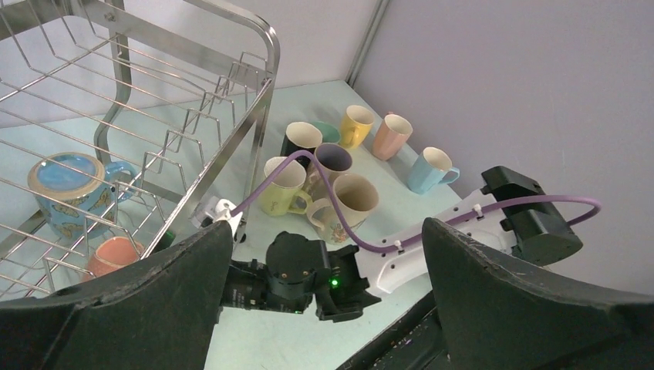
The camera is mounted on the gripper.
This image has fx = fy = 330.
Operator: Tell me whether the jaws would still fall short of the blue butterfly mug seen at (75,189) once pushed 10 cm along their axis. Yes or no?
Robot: yes
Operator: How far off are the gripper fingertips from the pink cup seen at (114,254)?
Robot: around 36.2 cm
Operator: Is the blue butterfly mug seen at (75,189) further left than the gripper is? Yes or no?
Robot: yes
